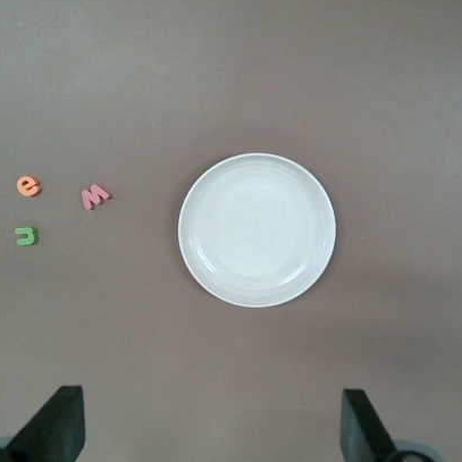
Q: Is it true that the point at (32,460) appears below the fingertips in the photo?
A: yes
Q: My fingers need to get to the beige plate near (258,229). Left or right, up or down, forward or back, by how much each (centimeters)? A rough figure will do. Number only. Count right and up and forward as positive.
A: (+3, +2, +42)
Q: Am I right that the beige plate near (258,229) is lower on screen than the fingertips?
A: no
